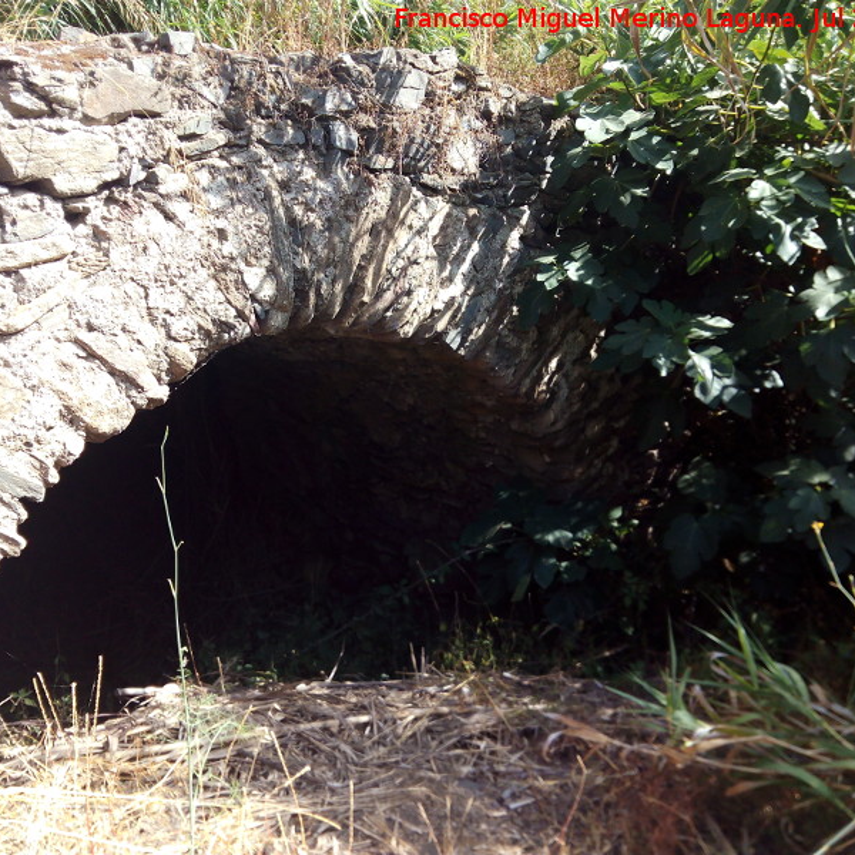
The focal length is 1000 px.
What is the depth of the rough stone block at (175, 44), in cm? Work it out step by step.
Endpoints: (157, 42), (197, 44)
Actual size ≈ 11.2 cm
Apparent size = √((197 − 157)² + (44 − 42)²) = 40 px
Distance = focal length × actual size / apparent size = 1000 × 11.2 / 40 = 280.0 cm
